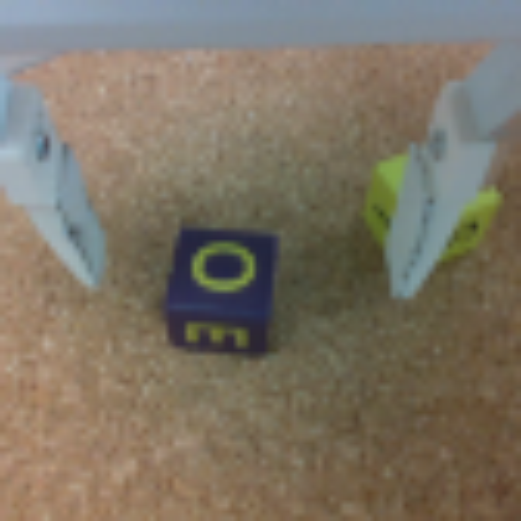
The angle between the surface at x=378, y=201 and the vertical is 2 deg.
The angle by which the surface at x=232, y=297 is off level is 4 deg.
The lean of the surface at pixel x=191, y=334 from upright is 1 deg.
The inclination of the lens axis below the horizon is 58 deg.
